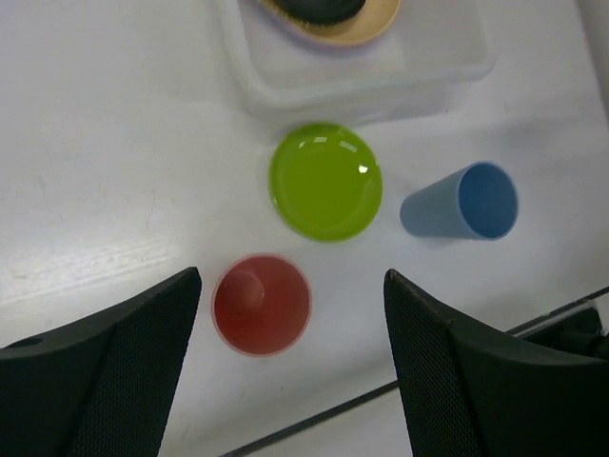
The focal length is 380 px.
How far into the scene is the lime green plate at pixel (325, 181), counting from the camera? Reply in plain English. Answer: The camera is separated from the lime green plate at pixel (325, 181) by 472 mm.
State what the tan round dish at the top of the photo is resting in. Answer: The tan round dish is in a white bin.
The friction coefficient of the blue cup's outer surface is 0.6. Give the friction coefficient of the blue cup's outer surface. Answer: 0.6
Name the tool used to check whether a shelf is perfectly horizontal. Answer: A spirit level
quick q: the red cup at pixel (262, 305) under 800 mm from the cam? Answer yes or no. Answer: Yes
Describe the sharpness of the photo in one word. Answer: Blurry
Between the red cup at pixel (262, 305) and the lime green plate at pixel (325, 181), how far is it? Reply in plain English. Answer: Measured in 3D, the distance from the lime green plate at pixel (325, 181) to the red cup at pixel (262, 305) is 171 mm.
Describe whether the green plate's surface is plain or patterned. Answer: The green plate is a plain, solid colour with no printed pattern.
